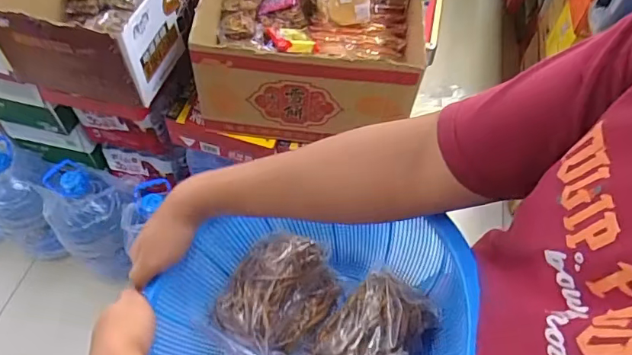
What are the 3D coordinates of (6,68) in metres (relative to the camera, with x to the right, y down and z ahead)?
(-0.706, -0.247, 1.077)

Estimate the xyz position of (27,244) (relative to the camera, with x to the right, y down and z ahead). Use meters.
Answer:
(-0.952, 0.223, 1.547)

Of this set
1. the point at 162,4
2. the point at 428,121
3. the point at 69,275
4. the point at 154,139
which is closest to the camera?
the point at 428,121

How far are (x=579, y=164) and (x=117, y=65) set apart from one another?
90.1 centimetres

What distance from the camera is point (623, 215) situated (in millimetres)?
248

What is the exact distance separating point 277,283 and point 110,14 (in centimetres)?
91.8

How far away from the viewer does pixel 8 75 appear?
3.608 ft

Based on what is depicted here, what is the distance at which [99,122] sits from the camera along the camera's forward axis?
1306 millimetres

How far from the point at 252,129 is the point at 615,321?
2.979ft

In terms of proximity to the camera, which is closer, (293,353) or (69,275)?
(293,353)

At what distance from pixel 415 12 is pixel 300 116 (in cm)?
41.0

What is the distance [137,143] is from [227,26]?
46.9 cm

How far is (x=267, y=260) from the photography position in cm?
54.2

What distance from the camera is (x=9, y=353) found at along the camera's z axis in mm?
1869

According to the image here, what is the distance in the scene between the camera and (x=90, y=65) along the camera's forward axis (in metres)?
0.981

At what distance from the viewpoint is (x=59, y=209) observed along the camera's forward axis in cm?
135.3

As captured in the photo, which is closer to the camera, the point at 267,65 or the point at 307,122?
the point at 267,65

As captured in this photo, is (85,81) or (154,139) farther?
(154,139)

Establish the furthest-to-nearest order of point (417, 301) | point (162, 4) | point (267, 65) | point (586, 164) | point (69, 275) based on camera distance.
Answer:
point (69, 275), point (162, 4), point (267, 65), point (417, 301), point (586, 164)

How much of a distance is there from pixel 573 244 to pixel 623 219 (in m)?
0.035

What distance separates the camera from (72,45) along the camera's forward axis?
36.93 inches

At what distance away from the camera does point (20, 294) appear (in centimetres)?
194.2

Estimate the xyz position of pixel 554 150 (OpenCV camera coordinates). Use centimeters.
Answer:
(16.3, -1.8, 33.0)
